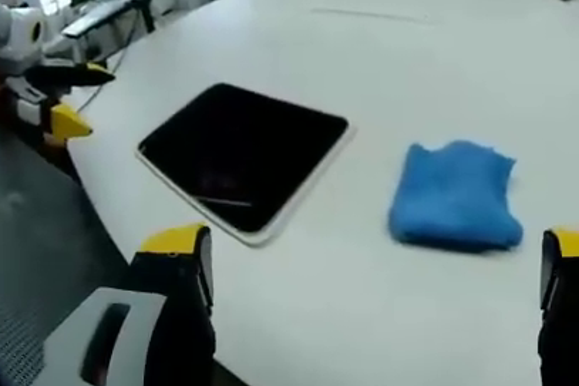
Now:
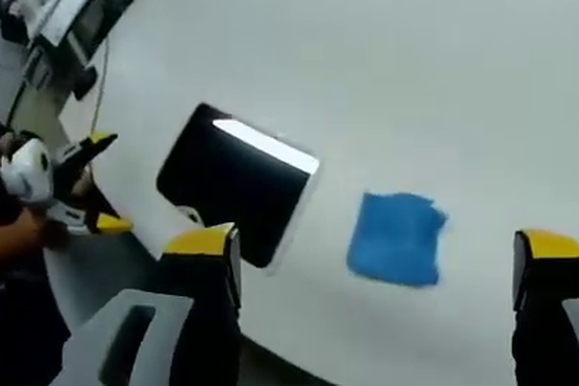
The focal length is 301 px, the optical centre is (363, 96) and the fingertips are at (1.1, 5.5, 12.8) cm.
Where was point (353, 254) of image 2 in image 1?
[397, 212]
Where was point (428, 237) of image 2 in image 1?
[497, 187]
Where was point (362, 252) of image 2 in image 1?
[408, 210]
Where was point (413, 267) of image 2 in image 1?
[483, 220]
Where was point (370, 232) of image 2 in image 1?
[420, 186]
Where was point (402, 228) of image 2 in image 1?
[464, 176]
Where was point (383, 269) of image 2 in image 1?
[439, 228]
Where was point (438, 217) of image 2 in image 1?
[505, 162]
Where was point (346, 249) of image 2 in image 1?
[385, 212]
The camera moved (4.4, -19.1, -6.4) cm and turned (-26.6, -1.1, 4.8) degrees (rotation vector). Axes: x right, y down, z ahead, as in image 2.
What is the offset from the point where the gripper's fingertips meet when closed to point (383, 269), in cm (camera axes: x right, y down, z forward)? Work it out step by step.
Same point in image 1: (439, 228)
Lens distortion: too large to triangulate
Depth ≈ 27.1 cm
Right of the camera ≈ 2.1 cm
Down from the camera ≈ 17.7 cm
Offset = (right, down, depth) − fingertips = (2.1, 17.7, 27.1) − (1.1, 5.5, 12.8) = (1.0, 12.2, 14.3) cm
Between the fingers? no
